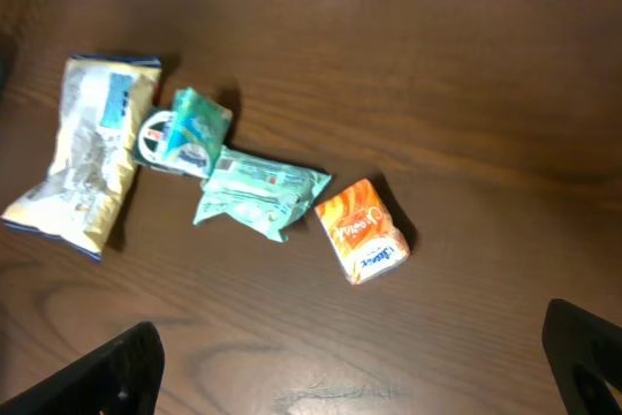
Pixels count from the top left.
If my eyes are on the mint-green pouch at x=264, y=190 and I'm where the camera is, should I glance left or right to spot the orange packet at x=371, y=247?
right

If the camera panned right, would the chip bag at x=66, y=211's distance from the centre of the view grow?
yes

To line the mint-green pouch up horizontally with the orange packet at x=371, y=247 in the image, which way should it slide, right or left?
right

